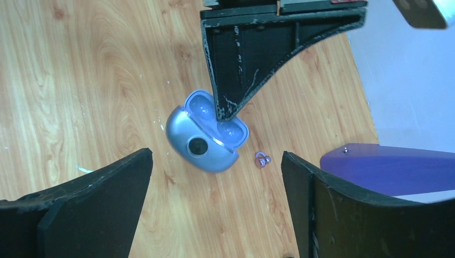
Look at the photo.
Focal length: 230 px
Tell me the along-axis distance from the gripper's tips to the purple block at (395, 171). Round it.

About 9 cm along the axis.

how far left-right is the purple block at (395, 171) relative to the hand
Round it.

27 cm to the right, roughly.

